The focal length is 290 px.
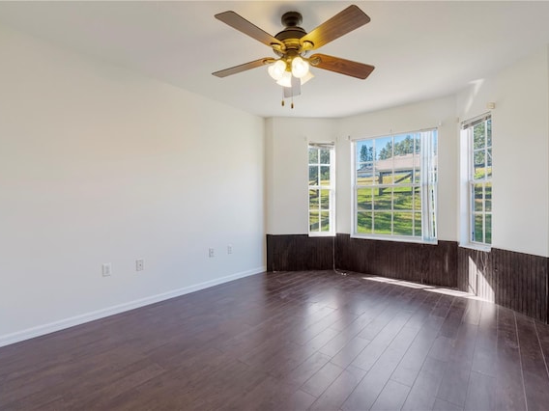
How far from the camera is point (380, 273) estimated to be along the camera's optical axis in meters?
4.65

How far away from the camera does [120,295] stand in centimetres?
319

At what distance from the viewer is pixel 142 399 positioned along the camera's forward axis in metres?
1.79

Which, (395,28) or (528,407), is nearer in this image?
(528,407)

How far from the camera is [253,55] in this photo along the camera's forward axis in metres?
2.84

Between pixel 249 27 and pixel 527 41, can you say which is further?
pixel 527 41

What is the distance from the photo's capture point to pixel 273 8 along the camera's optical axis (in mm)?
2146

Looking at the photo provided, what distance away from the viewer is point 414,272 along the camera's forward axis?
14.2ft

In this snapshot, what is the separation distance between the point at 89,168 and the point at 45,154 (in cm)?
36

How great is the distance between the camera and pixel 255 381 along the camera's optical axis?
1.95m

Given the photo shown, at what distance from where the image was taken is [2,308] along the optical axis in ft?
8.05

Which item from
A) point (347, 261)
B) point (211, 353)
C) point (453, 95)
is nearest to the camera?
point (211, 353)

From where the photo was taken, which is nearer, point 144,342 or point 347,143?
point 144,342

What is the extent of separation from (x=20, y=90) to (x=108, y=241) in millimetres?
1571

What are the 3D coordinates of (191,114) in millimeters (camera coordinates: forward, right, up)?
(3917, -1125, 1246)

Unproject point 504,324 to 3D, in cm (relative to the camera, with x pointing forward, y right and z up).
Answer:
(277, 227, -118)

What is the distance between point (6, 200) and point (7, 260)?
1.70ft

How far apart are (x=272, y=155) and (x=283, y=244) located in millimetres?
1579

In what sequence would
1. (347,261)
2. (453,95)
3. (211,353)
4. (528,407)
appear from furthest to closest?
1. (347,261)
2. (453,95)
3. (211,353)
4. (528,407)

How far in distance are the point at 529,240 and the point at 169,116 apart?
14.2 feet

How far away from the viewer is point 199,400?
69.7 inches

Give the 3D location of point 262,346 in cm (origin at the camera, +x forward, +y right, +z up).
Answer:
(241, -10, -120)

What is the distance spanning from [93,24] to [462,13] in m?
3.00
